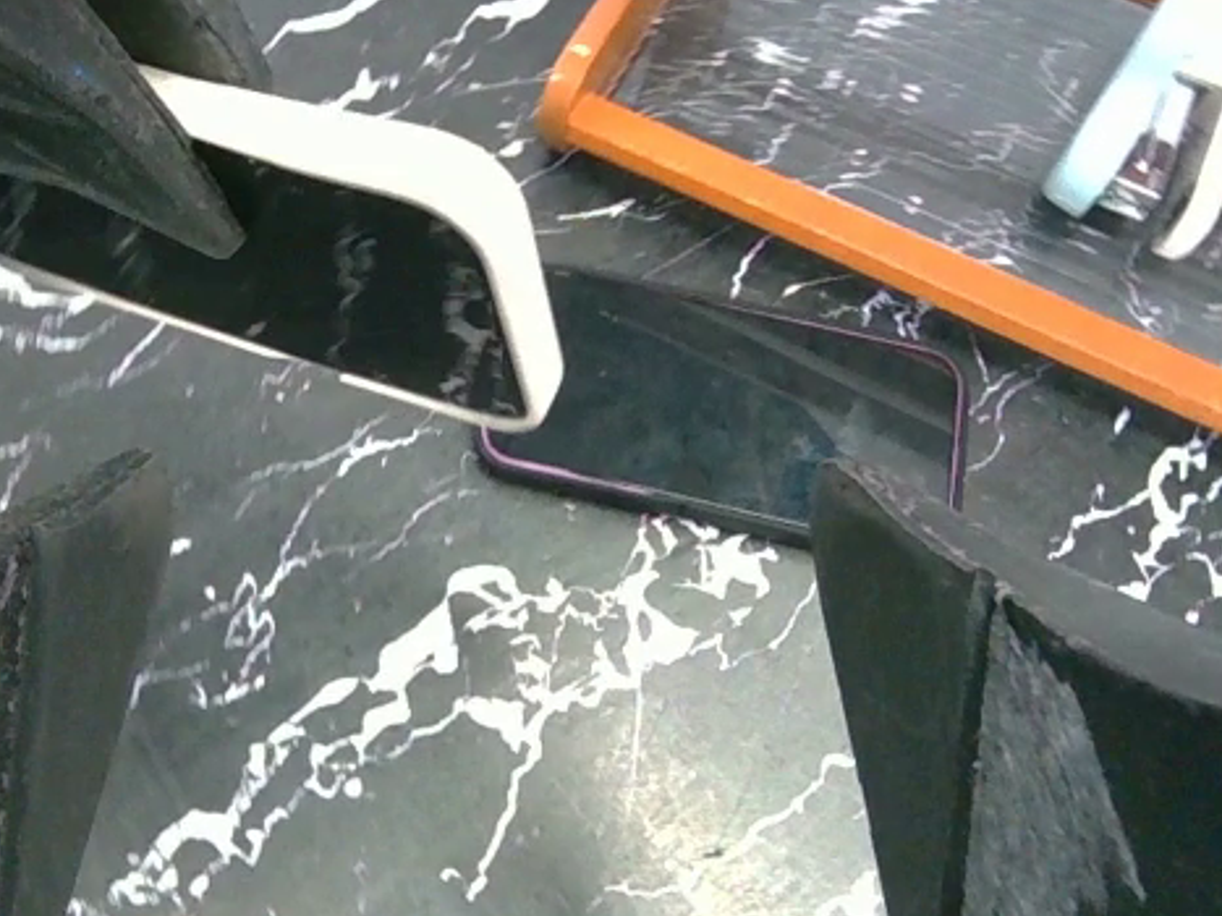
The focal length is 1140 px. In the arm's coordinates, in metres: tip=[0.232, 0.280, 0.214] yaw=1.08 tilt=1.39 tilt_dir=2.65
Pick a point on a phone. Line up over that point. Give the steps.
Phone: at (726, 396)
Spot straight below the gripper: (510, 749)
Error right in the image ≈ 0.068 m
Error up in the image ≈ 0.103 m
Image right, in the arm's axes = (cos(yaw), sin(yaw)) = (cos(1.08), sin(1.08)) = (0.471, 0.882)
Image up, in the arm's axes = (-sin(yaw), cos(yaw)) = (-0.882, 0.471)
Move = error right · image right + error up · image up = 0.068 · (0.471, 0.882) + 0.103 · (-0.882, 0.471) = (-0.059, 0.108) m
New position = tip + move = (0.232, 0.280) + (-0.059, 0.108) = (0.173, 0.388) m
Distance to move = √((-0.059)² + 0.108²) = 0.123 m
Lined up to begin with (within 0.02 m)? 0.123 ≥ 0.02, so no
